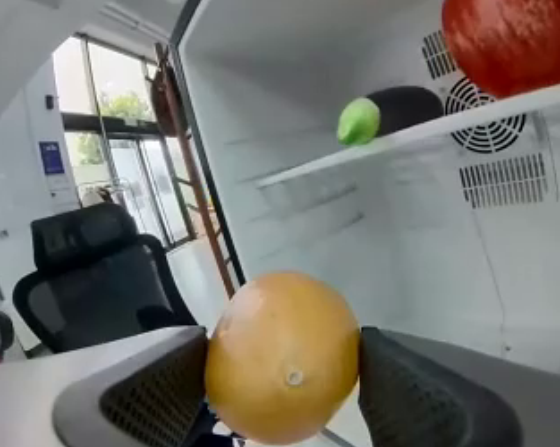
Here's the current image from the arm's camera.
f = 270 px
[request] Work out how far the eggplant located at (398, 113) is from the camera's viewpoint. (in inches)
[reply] It's roughly 6.9 in from the lens.
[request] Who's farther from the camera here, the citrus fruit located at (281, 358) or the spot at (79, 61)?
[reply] The spot at (79, 61) is further.
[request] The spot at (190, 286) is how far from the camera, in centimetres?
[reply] About 432.7 cm from the camera.
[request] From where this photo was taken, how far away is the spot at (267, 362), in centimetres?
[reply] Roughly 7.9 cm from the viewpoint.
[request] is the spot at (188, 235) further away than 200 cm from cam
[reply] yes
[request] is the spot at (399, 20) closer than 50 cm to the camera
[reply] yes
